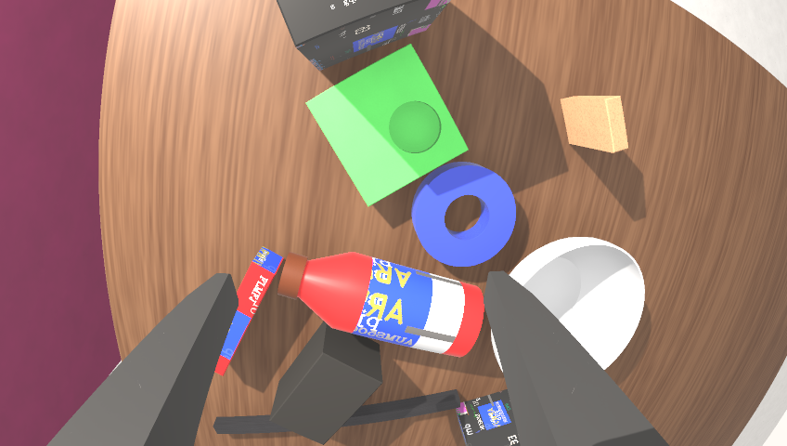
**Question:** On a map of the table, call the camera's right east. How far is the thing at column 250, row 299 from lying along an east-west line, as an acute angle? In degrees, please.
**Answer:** 58°.

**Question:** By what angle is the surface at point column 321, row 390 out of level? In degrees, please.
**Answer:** 0°.

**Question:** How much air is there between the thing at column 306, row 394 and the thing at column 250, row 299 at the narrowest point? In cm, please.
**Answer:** 4.6 centimetres.

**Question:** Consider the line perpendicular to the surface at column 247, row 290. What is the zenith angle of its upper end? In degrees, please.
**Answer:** 0°.

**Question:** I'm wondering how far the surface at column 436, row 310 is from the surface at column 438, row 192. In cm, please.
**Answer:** 7.6 centimetres.

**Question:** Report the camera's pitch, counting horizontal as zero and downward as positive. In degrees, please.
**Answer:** 73°.

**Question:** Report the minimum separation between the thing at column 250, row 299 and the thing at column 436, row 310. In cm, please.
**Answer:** 0.5 centimetres.

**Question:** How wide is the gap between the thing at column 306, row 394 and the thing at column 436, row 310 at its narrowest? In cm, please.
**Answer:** 1.1 centimetres.

